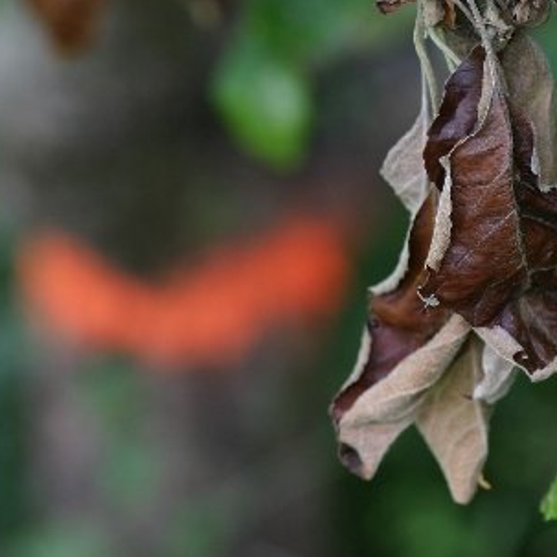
camera-to-wilted brown leaf seen at (x=511, y=232) distance (centimetres) ... 47.2
camera depth of the blighted leaf cluster (centimetres) ... 46.8
depth of pixel (x=497, y=56) (centimetres) ... 47.3
pixel (x=484, y=320) z-depth (centimetres) ... 47.2
